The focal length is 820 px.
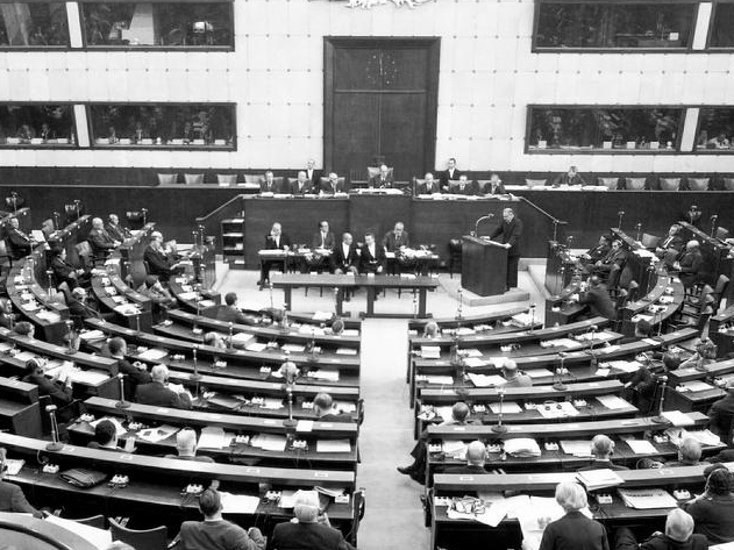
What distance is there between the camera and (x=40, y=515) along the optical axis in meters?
6.57

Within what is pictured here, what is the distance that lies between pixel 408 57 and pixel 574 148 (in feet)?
16.5

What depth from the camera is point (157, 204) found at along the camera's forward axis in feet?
70.2

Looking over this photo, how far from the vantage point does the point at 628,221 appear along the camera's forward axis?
20651 millimetres

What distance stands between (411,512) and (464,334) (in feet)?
14.0

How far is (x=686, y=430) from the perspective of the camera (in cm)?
895

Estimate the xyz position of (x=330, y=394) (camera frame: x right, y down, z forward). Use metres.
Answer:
(-0.44, 1.48, 10.18)

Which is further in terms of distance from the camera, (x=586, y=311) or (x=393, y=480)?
(x=586, y=311)

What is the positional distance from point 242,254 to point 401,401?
8.84 metres

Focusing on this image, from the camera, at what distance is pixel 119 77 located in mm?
22033

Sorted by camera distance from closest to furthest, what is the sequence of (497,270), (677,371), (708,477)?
(708,477), (677,371), (497,270)

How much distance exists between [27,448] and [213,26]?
15794 mm

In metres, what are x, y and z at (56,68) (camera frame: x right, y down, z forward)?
(-8.15, -5.45, 22.11)

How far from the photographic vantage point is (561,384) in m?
10.4

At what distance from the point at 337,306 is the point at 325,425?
7.00 m

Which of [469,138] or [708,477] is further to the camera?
[469,138]

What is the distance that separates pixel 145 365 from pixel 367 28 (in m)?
12.8

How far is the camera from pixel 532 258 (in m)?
19.8

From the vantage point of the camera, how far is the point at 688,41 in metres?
20.8

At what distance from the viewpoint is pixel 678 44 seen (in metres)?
20.9

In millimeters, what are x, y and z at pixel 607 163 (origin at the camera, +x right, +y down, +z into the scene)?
(6479, -3001, 21740)

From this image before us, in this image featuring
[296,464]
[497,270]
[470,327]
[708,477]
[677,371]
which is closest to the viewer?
[708,477]

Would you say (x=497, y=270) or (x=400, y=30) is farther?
(x=400, y=30)
